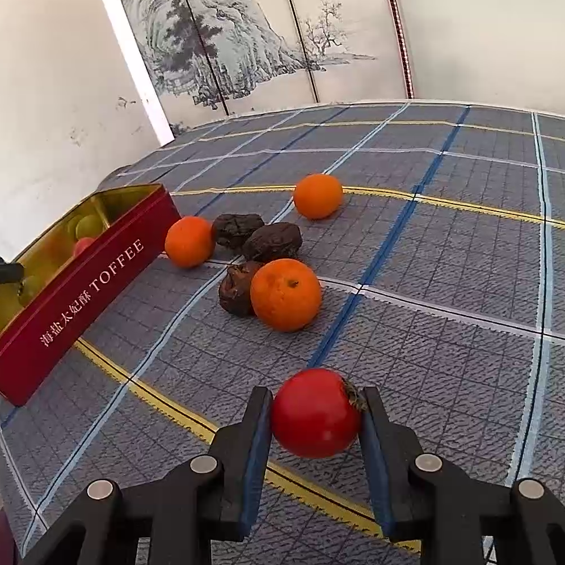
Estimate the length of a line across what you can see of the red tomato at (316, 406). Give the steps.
True size ≈ 3.0 cm
Endpoints: (316, 368), (316, 458)
Size in pixels = 458 - 368 = 90 px
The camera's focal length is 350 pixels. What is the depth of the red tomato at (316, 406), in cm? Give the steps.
Depth = focal length × true size / size in pixels = 350 × 3.0 / 90 = 11.7 cm
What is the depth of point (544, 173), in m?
0.25
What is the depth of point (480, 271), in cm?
18.7
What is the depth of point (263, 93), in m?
1.24
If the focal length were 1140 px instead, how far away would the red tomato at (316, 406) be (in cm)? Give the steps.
Depth = focal length × true size / size in pixels = 1140 × 3.0 / 90 = 38.0 cm
